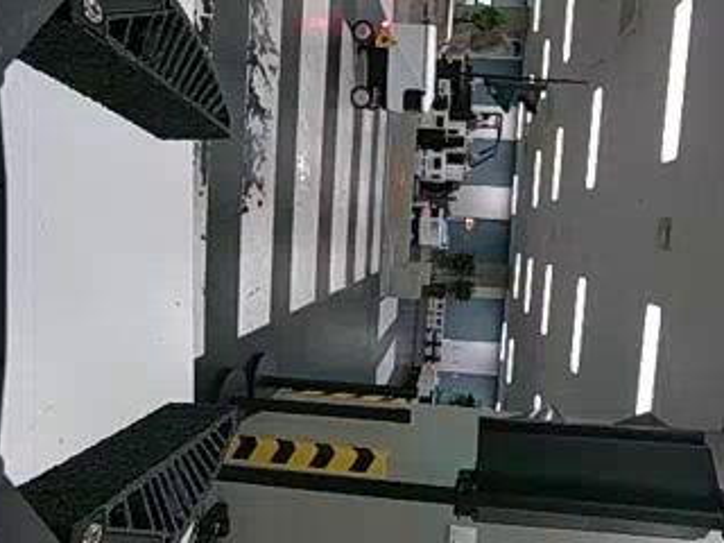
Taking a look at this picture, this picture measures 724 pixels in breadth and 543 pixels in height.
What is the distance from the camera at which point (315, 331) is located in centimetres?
383.6

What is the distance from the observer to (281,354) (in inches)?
124.45

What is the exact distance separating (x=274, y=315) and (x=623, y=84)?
14.720 feet

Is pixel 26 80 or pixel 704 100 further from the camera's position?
pixel 704 100

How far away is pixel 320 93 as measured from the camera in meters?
3.53

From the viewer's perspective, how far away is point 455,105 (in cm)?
934.9

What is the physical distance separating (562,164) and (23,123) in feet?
27.37

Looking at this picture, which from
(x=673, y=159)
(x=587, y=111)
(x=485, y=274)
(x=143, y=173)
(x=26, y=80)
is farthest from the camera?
(x=485, y=274)

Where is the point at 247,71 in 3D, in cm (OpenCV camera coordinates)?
(-53.9, -95.8, 241.0)

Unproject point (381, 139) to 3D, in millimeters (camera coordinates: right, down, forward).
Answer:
(245, -1612, 5987)

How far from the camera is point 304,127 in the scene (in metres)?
3.26

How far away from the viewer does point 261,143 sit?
262.5 cm

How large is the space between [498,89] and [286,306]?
4564mm

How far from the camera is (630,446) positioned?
143.4 cm

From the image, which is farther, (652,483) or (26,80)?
(652,483)

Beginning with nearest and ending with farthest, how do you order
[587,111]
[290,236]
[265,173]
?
[265,173], [290,236], [587,111]

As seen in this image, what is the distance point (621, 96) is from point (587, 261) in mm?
1987

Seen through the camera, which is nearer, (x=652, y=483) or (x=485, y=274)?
(x=652, y=483)

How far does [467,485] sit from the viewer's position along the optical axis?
1481mm

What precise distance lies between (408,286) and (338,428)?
428.8cm

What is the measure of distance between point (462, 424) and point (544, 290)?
6.36 metres

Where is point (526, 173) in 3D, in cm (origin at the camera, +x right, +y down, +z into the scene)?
(360.2, -216.4, 1045.0)

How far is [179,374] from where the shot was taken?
2.003ft
